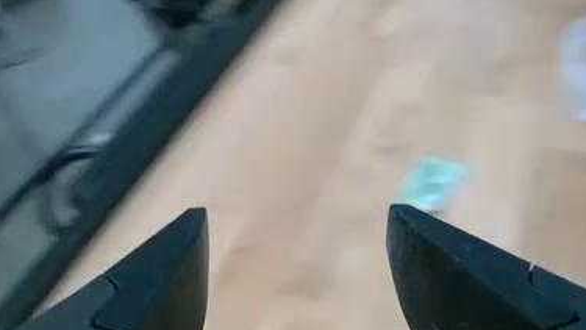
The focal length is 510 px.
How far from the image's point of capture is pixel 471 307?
0.078 meters

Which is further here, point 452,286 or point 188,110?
point 188,110

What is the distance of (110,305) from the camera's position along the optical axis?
0.064 m

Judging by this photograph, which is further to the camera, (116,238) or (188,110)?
(188,110)

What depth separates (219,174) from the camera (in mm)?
435

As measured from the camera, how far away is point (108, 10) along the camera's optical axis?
2567 mm

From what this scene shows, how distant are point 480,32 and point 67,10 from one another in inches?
104.69

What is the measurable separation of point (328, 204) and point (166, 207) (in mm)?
134

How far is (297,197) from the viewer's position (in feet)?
1.330

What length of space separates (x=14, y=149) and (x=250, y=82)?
1733 mm

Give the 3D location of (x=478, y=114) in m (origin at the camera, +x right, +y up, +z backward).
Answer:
(0.156, 0.043, -0.441)

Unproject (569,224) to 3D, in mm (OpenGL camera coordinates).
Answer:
(184, -39, -358)

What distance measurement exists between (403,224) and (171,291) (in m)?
0.048

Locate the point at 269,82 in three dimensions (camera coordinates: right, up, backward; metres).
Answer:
(-0.025, 0.085, -0.515)

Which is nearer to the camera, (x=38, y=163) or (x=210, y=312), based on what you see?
(x=210, y=312)

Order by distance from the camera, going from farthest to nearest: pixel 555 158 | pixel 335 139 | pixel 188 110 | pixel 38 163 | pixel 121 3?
pixel 121 3 → pixel 38 163 → pixel 188 110 → pixel 335 139 → pixel 555 158

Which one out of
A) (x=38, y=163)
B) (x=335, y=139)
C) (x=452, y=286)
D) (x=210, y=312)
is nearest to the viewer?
(x=452, y=286)

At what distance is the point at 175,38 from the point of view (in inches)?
69.67

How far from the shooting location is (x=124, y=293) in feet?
0.223

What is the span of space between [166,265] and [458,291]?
0.147 feet

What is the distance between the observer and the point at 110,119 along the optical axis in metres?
1.932

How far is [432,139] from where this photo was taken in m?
0.429

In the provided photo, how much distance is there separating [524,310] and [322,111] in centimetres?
41.0
